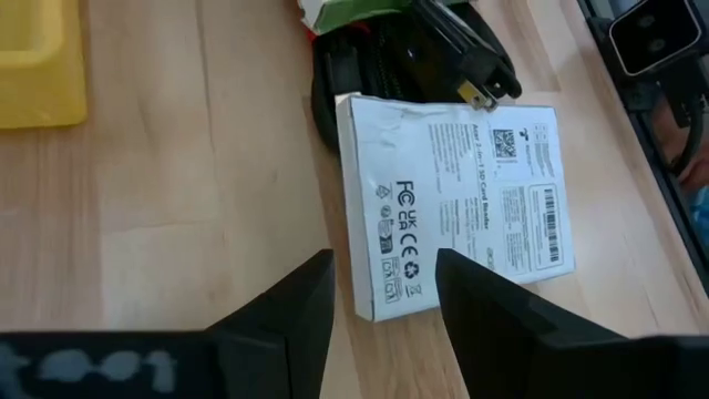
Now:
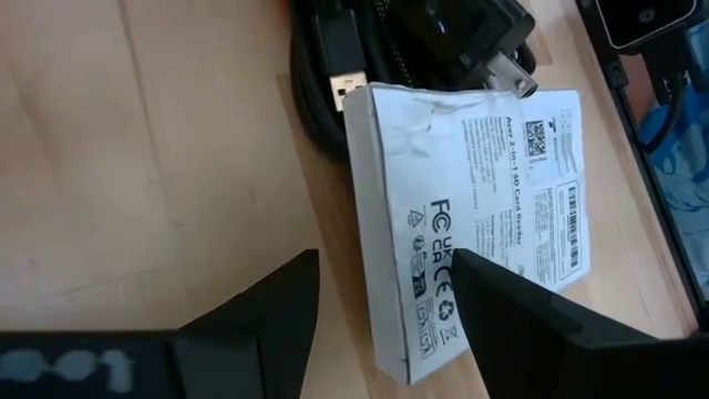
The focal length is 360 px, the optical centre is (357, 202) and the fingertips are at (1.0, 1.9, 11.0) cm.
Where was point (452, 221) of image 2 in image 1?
[416, 198]
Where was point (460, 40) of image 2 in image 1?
[434, 67]
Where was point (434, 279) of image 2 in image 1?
[400, 243]
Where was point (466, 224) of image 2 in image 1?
[430, 203]
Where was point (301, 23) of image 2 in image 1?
[318, 59]
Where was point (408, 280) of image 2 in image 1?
[375, 238]
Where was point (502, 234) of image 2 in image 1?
[467, 217]
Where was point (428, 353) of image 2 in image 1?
[392, 299]
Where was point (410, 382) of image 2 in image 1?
[374, 320]
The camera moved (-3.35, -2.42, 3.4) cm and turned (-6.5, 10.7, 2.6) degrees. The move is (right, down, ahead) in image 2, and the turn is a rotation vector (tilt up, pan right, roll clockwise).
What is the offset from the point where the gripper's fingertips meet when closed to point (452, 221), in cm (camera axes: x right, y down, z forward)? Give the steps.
Same point in image 1: (416, 198)
Lens distortion: small
Without the rotation = (416, 198) rotated by (6.5, -10.7, -2.6) degrees = (347, 156)
Disparity in x = 347 - 452 = -105 px
Pixels from centre = 347 - 357 = -10 px
Depth = (focal length * move right - pixels from centre * move ahead) / disparity = (360 * (-3.35) - (-10) * 3.4) / (-105) = (-1206 - (-34)) / (-105) = -1172 / (-105) = 11.2 cm
Right of the camera = (x - centre x) * depth / focal length = (452 - 357) * 11.2 / 360 = 3.0 cm
Down from the camera = (y - centre y) * depth / focal length = (221 - 202) * 11.2 / 360 = 0.6 cm
Offset = (right, down, depth) - fingertips = (3.0, 0.6, 11.2) - (1.0, 1.9, 11.0) = (2.0, -1.3, 0.2) cm
Between the fingers? maybe
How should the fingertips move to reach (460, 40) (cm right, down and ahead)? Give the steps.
Same point in image 1: (434, 67)
Lens distortion: small
Without the rotation = (434, 67) rotated by (6.5, -10.7, -2.6) degrees = (360, 20)
Disparity in x = 360 - 460 = -100 px
Pixels from centre = 360 - 357 = 3 px
Depth = (focal length * move right - pixels from centre * move ahead) / disparity = (360 * (-3.35) - 3 * 3.4) / (-100) = (-1206 - 10.2) / (-100) = -1216.2 / (-100) = 12.2 cm
Right of the camera = (x - centre x) * depth / focal length = (460 - 357) * 12.2 / 360 = 3.5 cm
Down from the camera = (y - centre y) * depth / focal length = (40 - 202) * 12.2 / 360 = -5.5 cm
Offset = (right, down, depth) - fingertips = (3.5, -5.5, 12.2) - (1.0, 1.9, 11.0) = (2.5, -7.4, 1.2) cm
Between the fingers? no
